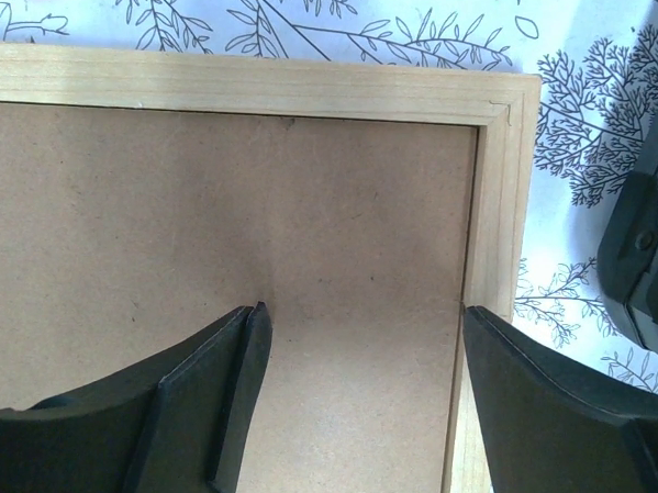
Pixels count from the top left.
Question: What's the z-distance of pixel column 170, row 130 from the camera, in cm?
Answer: 14.2 centimeters

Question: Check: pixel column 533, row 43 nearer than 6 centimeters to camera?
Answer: Nope

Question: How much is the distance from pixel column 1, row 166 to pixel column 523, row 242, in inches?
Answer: 6.4 inches

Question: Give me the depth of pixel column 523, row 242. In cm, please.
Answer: 15.7 centimeters

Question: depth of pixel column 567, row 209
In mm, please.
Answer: 154 millimeters

